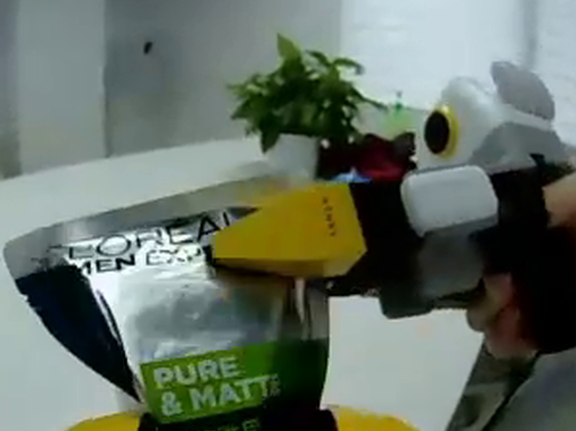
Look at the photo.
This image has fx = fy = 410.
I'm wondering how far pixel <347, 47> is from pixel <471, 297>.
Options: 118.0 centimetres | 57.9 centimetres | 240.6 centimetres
240.6 centimetres

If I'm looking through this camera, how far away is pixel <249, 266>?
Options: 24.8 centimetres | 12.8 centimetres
12.8 centimetres

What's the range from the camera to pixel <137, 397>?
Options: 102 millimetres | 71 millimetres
102 millimetres

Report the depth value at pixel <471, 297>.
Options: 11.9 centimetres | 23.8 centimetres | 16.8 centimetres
16.8 centimetres

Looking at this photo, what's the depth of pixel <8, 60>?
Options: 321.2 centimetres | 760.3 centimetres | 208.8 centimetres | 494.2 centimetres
208.8 centimetres

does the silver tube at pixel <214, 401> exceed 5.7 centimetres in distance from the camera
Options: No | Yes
Yes

